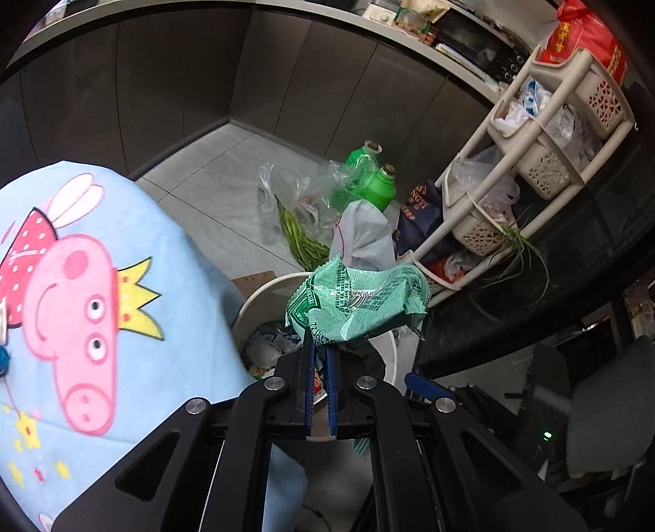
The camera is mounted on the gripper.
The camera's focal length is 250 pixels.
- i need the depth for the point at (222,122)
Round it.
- 44 inches.
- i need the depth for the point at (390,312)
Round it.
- 4 inches.
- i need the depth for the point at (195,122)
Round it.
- 37 inches.
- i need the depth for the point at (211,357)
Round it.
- 5 inches.
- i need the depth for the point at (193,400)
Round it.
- 3 inches.
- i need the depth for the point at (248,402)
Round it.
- 3 inches.
